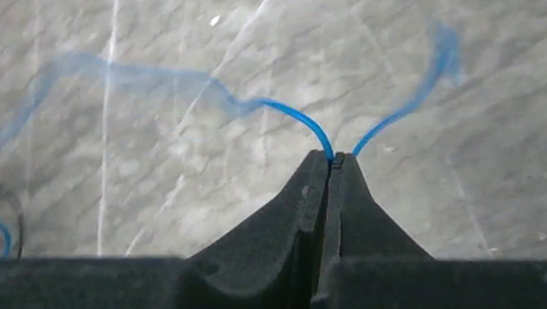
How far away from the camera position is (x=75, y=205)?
0.876ft

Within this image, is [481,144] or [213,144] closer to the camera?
[481,144]

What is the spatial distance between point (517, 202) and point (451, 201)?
0.024m

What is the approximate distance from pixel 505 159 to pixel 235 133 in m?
0.107

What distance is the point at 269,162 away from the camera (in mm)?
231

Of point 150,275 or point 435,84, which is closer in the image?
point 150,275

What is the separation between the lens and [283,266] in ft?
0.252

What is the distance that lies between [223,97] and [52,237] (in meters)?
0.104

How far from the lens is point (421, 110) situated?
20.7cm

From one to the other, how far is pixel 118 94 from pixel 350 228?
18.6cm

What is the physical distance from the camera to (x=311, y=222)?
0.097m

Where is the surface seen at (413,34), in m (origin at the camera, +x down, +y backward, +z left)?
(-0.045, -0.207, -0.053)

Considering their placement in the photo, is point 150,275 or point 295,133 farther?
point 295,133

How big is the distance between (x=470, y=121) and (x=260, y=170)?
0.280 ft

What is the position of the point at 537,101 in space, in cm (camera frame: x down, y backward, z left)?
(-1.9, -19.1, -9.4)

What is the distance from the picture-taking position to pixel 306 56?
0.731ft

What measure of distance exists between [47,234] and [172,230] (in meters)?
0.063

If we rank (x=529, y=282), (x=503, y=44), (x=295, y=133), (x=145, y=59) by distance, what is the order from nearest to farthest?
1. (x=529, y=282)
2. (x=503, y=44)
3. (x=295, y=133)
4. (x=145, y=59)

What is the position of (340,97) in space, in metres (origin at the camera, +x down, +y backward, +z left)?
(-0.022, -0.219, -0.026)

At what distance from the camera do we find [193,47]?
0.241 meters

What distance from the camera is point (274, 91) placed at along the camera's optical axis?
229 mm

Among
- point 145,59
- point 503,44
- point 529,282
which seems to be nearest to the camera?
point 529,282

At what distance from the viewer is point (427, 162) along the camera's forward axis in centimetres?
20.7
